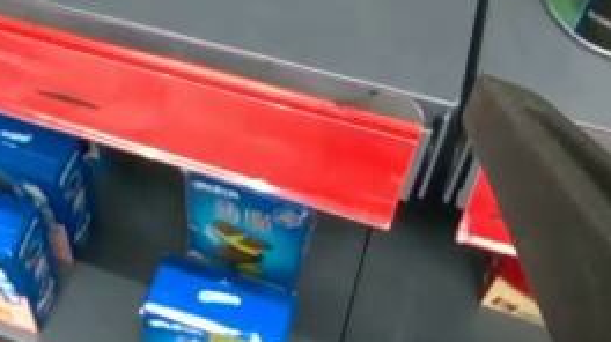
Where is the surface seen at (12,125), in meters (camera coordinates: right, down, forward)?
(-0.219, -0.033, 0.543)

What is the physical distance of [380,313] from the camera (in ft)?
2.11

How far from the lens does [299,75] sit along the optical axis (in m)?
0.27

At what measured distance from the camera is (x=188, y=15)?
277 millimetres

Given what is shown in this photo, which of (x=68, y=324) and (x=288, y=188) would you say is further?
(x=68, y=324)

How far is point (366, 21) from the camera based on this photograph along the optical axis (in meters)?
0.28

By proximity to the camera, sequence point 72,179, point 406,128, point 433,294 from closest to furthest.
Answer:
point 406,128
point 72,179
point 433,294

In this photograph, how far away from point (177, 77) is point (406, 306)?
0.42 metres

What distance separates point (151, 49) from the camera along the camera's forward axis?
0.897 feet

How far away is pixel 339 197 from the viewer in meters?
0.28

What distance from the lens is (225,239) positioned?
598 millimetres

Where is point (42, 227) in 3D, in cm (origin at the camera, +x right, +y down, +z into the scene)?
(-18.9, 4.2, 52.9)

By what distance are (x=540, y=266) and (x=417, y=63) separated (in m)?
0.17

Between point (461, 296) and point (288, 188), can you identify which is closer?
point (288, 188)

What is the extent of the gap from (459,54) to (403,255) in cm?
41.6

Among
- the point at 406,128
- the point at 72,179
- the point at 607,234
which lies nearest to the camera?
the point at 607,234

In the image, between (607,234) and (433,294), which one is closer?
(607,234)

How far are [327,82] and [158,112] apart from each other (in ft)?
0.20

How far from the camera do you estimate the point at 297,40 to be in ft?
0.90

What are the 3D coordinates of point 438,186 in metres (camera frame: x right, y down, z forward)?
(0.045, 0.005, 0.286)

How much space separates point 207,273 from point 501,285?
249 mm

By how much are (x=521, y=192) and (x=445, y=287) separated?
1.837 feet

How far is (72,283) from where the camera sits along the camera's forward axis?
2.002 feet
